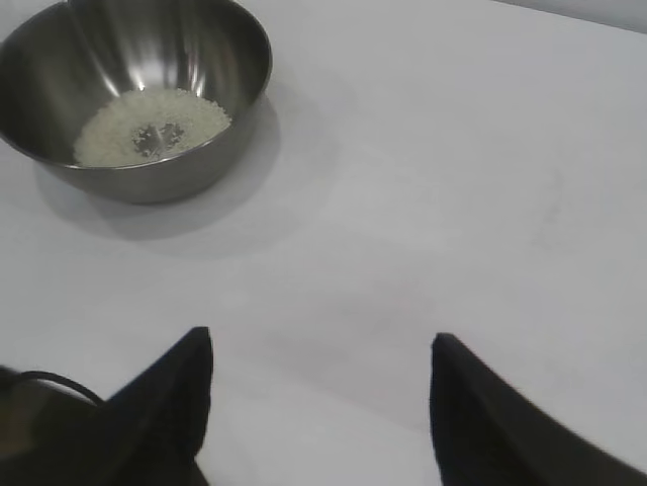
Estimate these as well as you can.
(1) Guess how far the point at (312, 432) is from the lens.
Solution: Approx. 11.1 in.
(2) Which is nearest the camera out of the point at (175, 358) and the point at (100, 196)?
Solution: The point at (175, 358).
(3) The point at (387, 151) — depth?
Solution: Approx. 15.7 in.
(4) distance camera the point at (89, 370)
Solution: Approx. 11.8 in.
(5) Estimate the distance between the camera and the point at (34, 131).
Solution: Approx. 14.0 in.
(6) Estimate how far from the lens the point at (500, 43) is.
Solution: Approx. 18.9 in.
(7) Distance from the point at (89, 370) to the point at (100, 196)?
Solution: Approx. 4.4 in.
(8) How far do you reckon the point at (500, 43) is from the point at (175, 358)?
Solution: Approx. 18.3 in.
